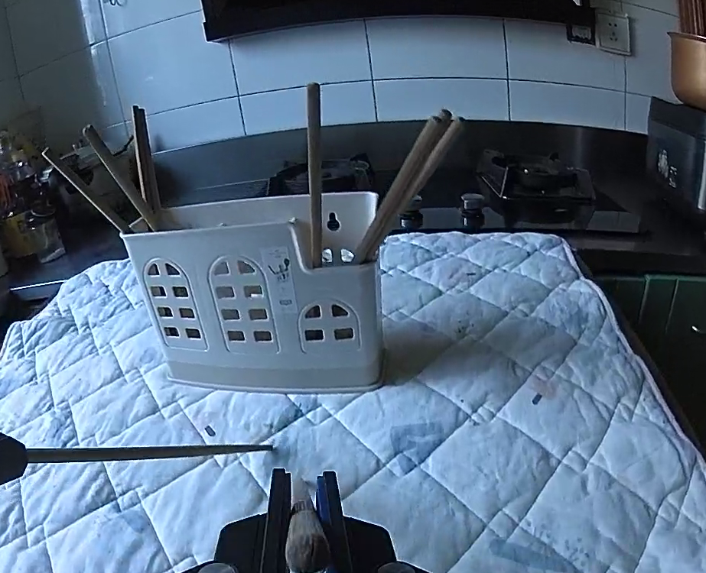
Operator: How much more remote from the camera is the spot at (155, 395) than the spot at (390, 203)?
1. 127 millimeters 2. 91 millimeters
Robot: 2.
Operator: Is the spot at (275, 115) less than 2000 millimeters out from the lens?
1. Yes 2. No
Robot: 1.
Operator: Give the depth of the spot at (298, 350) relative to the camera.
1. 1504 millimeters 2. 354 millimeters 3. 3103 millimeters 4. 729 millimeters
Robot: 2.
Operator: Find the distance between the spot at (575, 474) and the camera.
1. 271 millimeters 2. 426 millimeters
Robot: 1.
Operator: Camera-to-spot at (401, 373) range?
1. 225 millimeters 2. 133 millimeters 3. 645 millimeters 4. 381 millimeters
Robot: 4.
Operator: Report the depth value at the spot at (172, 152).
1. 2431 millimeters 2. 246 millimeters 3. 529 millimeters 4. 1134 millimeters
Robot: 4.
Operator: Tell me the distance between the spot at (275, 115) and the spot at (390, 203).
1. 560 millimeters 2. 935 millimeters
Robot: 2.
